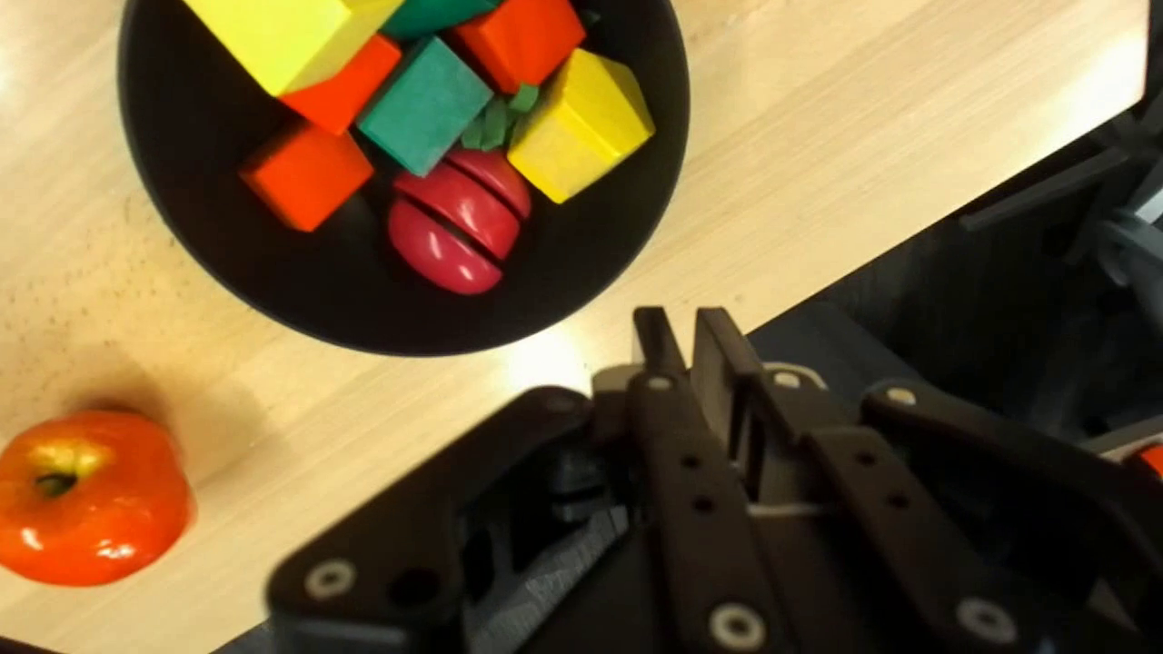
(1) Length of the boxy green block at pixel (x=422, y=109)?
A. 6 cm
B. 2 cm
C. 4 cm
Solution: C
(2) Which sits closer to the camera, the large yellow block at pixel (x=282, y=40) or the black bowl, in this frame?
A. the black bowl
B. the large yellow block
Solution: B
